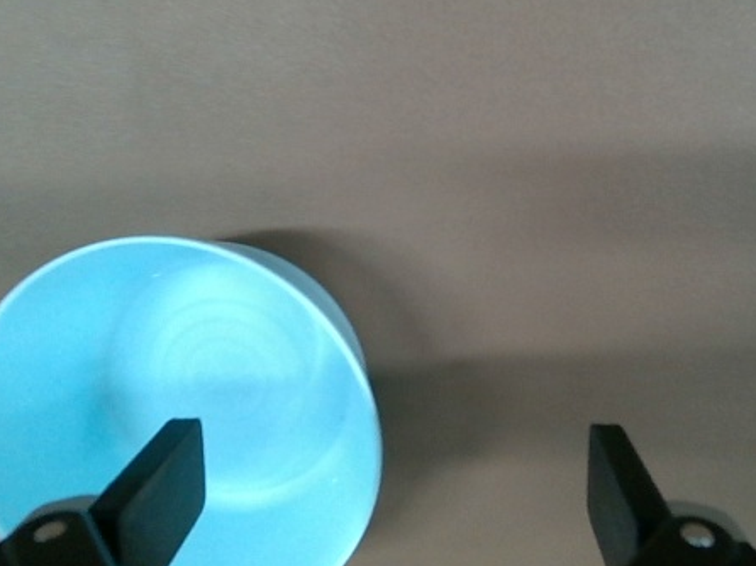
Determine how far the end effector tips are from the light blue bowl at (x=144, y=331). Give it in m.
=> approximately 0.106 metres
